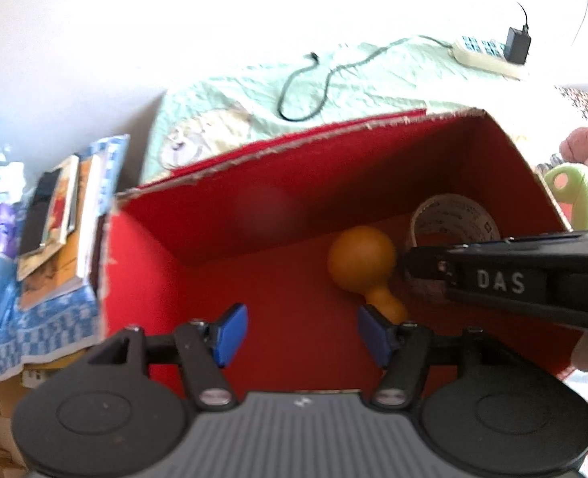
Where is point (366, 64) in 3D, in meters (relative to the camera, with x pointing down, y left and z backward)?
(-0.300, -0.122, -0.442)

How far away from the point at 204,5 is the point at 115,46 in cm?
18.1

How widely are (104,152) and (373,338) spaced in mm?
559

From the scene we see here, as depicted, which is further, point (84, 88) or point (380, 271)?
point (84, 88)

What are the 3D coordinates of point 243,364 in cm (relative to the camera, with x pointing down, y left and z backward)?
(11.3, 4.6, -25.1)

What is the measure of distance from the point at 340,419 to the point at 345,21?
0.589m

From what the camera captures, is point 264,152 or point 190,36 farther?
point 190,36

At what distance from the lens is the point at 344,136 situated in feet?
0.625

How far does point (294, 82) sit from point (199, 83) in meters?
0.192

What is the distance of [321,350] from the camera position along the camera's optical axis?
0.805 ft

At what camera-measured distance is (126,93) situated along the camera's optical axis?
47.9 centimetres

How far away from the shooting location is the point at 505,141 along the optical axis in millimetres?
169

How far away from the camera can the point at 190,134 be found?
421 mm

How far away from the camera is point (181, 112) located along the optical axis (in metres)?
0.457

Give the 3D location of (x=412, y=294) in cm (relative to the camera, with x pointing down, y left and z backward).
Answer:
(4.9, -10.4, -24.8)

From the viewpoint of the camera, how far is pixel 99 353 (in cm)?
7.3

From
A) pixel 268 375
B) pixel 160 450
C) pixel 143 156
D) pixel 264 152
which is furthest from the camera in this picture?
pixel 143 156

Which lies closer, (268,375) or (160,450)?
(160,450)

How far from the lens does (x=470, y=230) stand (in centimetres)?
24.1

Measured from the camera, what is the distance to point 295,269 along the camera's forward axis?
286 millimetres

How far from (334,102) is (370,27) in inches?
8.95

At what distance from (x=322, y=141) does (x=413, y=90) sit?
0.306m

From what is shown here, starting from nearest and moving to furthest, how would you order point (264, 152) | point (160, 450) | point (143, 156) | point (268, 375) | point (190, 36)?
point (160, 450) < point (264, 152) < point (268, 375) < point (190, 36) < point (143, 156)
